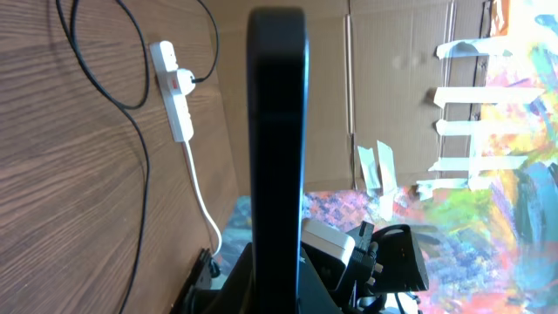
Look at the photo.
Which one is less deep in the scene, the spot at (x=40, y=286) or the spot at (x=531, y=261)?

the spot at (x=40, y=286)

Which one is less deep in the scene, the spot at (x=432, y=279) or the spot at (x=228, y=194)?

the spot at (x=228, y=194)

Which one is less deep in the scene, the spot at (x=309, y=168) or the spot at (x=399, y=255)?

the spot at (x=399, y=255)

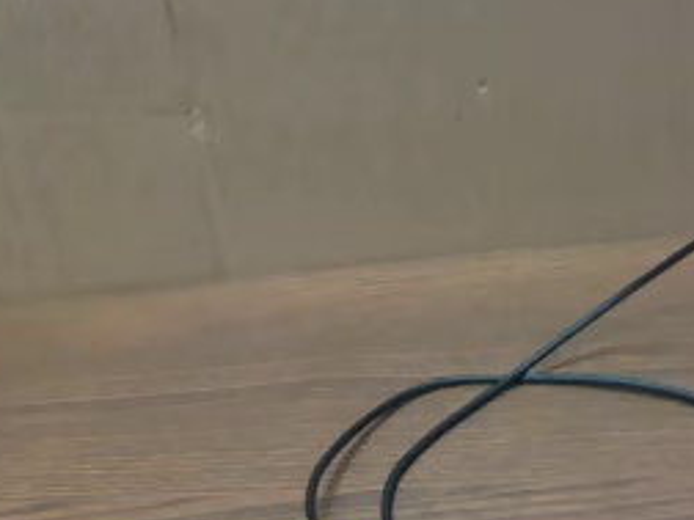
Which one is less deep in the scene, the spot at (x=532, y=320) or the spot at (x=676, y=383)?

the spot at (x=676, y=383)

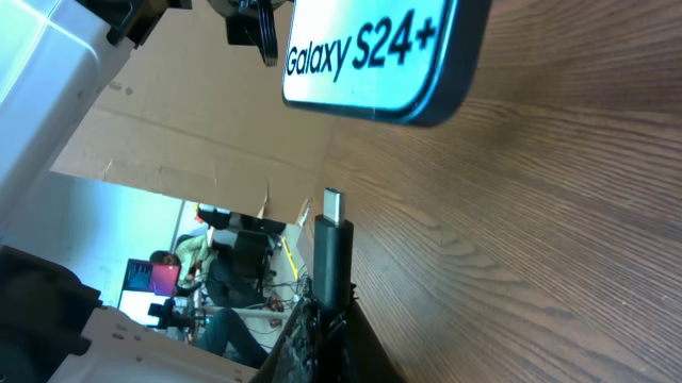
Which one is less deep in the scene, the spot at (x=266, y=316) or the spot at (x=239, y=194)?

the spot at (x=239, y=194)

